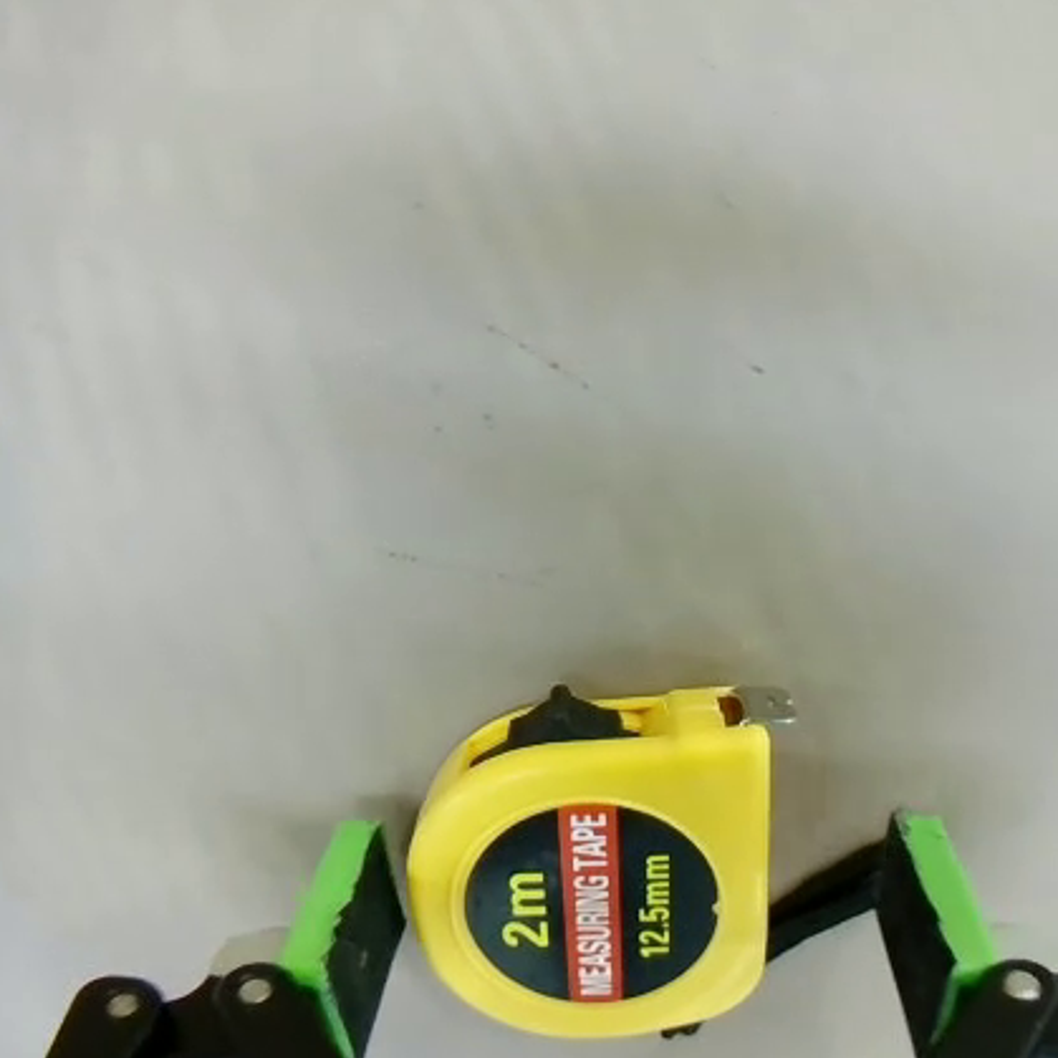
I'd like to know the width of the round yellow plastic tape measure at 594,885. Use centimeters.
That'd be about 5.4 centimeters.
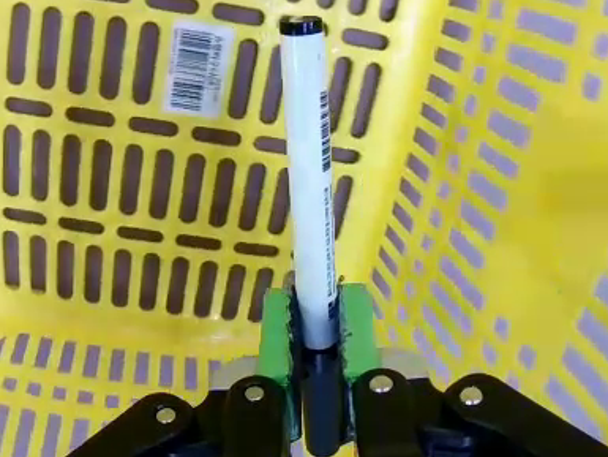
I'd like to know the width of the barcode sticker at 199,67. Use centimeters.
That'd be about 2.4 centimeters.
